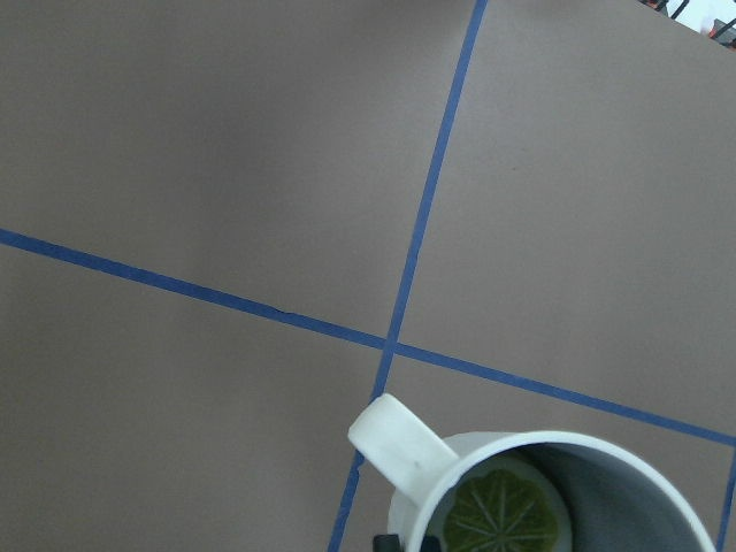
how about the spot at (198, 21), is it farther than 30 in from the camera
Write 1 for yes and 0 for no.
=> 0
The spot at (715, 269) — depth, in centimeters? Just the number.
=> 54.7
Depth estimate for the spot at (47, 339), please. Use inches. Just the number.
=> 15.1
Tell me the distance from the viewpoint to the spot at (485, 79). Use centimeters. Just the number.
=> 48.6
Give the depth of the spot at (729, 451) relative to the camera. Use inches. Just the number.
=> 21.3
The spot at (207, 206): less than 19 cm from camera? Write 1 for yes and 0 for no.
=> 0
